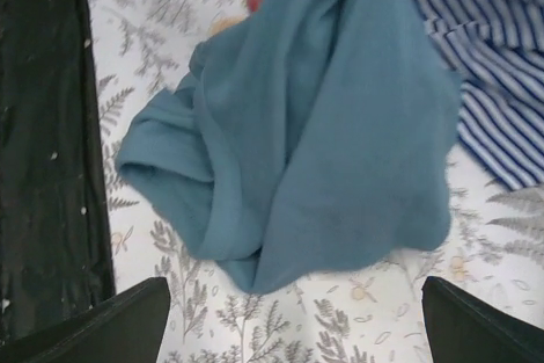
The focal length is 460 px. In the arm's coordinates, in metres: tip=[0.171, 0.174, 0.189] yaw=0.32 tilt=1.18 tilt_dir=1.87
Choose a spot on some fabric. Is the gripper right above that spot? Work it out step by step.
Fabric: at (318, 150)
Where the gripper would land: (281, 334)
Error right in the image ≈ 0.016 m
Error up in the image ≈ 0.086 m
Image right, in the arm's axes = (cos(yaw), sin(yaw)) = (cos(0.32), sin(0.32)) = (0.949, 0.315)
Image up, in the arm's axes = (-sin(yaw), cos(yaw)) = (-0.315, 0.949)
Move = error right × image right + error up × image up = 0.016 × (0.949, 0.315) + 0.086 × (-0.315, 0.949) = (-0.012, 0.087) m
Target = tip + move = (0.171, 0.174) + (-0.012, 0.087) = (0.159, 0.261) m
Length of the move = √((-0.012)² + 0.087²) = 0.088 m
Lined up (within 0.02 m)? 0.088 ≥ 0.02, so no
